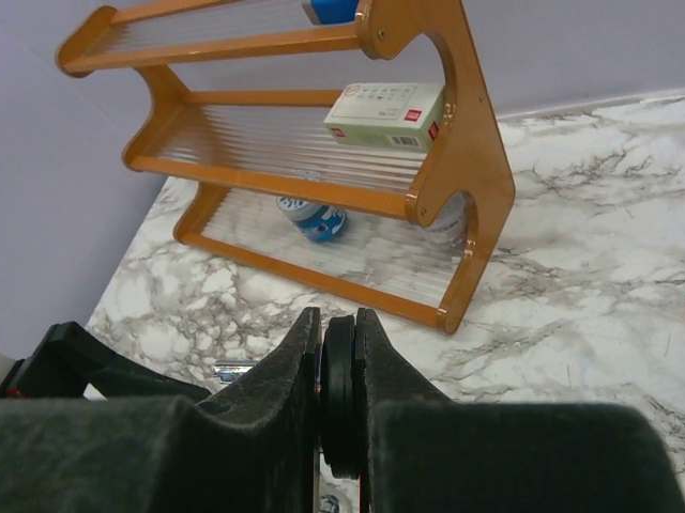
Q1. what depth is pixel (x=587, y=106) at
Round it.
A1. 0.55 meters, roughly.

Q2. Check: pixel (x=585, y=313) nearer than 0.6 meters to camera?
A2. Yes

